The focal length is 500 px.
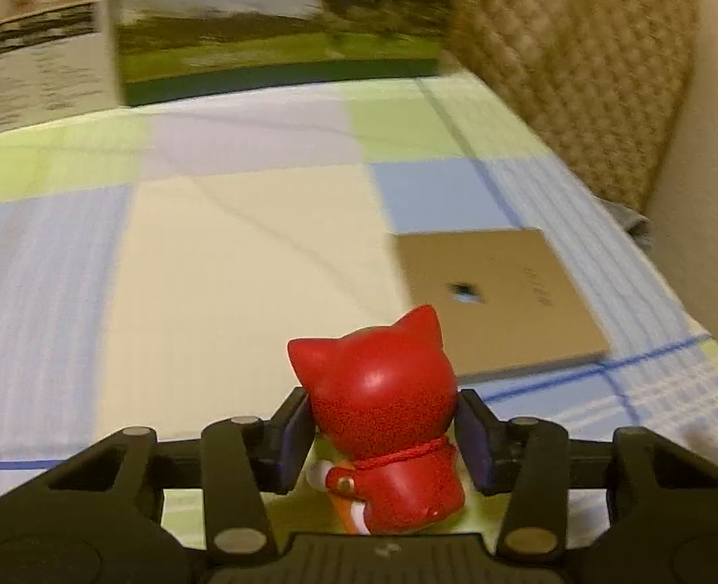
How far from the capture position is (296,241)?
25.1 centimetres

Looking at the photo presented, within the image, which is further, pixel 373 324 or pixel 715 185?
pixel 715 185

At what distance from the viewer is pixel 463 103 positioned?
1.278ft

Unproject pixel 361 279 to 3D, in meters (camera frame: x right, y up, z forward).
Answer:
(0.001, 0.006, 0.238)

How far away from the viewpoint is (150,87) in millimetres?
332

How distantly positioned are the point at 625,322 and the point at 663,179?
66.3cm

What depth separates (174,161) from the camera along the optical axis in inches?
11.47

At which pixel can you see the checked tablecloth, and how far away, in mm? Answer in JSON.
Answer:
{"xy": [239, 228], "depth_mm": 255}

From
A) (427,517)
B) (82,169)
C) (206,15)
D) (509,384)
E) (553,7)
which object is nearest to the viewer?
(427,517)

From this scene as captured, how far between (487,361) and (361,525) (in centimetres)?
9.2

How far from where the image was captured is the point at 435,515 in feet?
0.419

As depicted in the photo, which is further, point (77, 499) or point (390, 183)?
point (390, 183)

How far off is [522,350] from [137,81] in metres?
0.323

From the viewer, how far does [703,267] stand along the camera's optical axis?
0.677 meters

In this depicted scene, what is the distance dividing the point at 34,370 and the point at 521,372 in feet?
0.692

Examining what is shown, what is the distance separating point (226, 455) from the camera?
0.089 meters

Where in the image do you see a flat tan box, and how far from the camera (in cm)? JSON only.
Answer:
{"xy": [499, 295], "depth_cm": 22.6}

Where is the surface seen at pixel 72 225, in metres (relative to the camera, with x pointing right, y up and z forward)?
(-0.160, 0.036, 0.243)

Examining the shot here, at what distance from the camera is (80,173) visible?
10.88 inches
